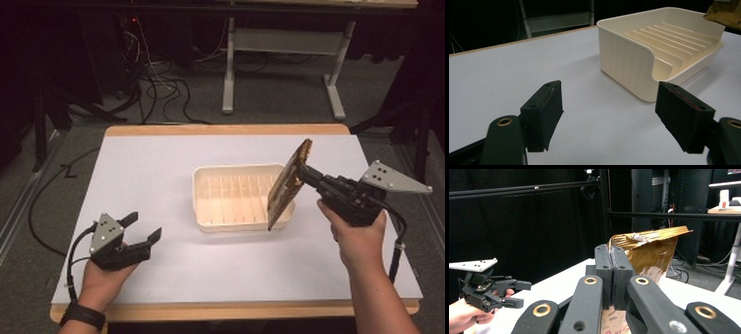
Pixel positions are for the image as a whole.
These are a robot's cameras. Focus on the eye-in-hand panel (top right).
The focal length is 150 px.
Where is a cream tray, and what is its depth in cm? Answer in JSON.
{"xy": [624, 58], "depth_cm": 22.4}
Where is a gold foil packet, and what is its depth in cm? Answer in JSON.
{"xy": [723, 14], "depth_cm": 24.1}
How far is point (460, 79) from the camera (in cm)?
27.2
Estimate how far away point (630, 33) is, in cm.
30.7
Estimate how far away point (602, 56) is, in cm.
27.2
